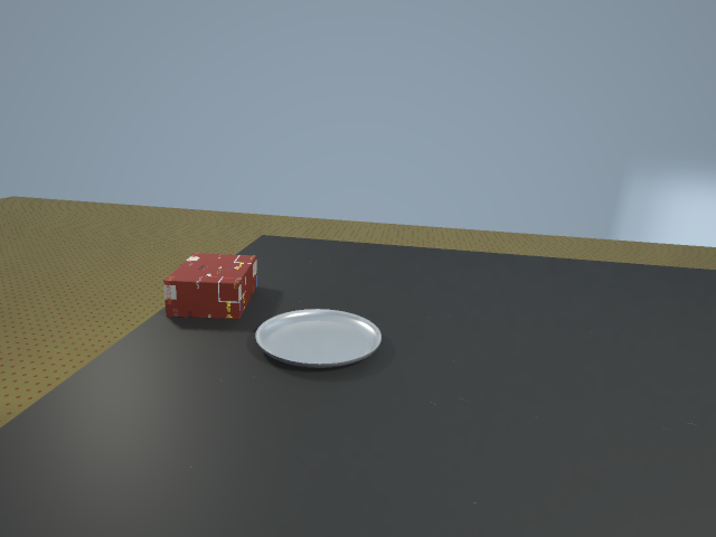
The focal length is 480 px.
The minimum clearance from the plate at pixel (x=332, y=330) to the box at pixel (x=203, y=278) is 0.052 meters.
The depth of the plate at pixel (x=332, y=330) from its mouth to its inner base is 0.012 meters.
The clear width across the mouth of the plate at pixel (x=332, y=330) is 0.155 meters.
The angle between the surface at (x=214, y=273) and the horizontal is 0 deg.
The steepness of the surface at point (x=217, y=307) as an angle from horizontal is 90 deg.
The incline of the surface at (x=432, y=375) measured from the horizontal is 0 deg.
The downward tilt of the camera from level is 18 deg.
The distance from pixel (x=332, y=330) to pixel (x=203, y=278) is 0.196 meters.
